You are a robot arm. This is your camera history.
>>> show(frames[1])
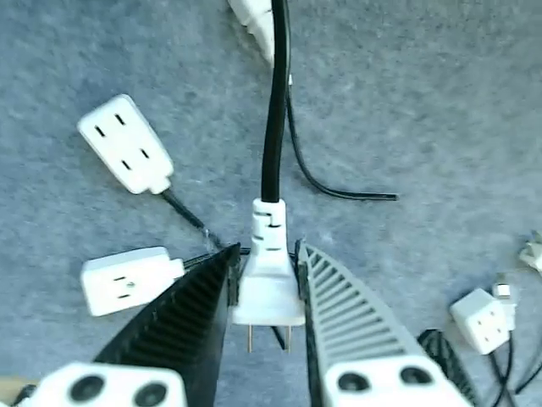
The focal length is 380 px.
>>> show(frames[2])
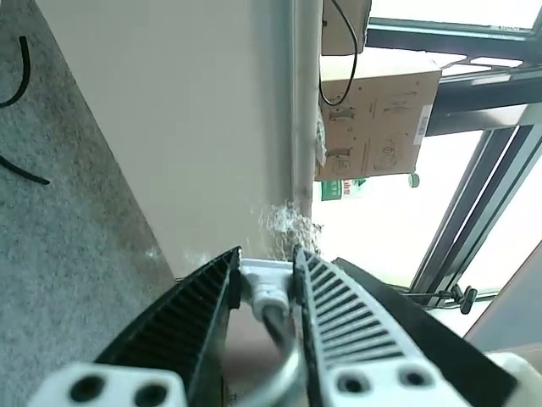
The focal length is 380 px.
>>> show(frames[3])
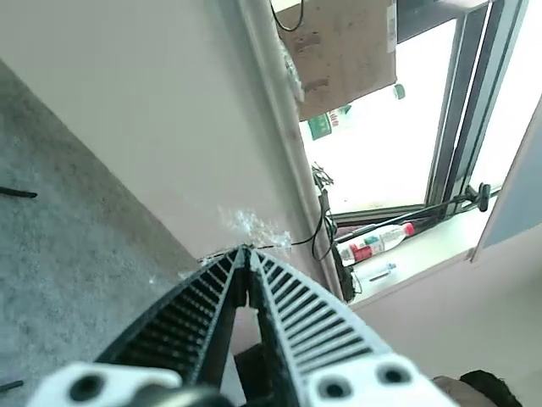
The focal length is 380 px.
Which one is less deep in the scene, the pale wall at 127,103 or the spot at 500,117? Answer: The pale wall at 127,103
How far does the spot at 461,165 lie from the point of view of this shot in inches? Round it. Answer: About 34 inches
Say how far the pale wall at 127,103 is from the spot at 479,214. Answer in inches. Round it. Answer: About 35 inches
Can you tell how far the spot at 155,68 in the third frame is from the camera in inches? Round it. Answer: About 17 inches
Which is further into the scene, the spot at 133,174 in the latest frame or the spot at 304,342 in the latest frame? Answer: The spot at 133,174 in the latest frame
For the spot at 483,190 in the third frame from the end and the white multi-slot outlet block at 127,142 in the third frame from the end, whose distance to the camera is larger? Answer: The spot at 483,190 in the third frame from the end
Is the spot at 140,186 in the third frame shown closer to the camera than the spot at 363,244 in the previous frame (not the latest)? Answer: Yes
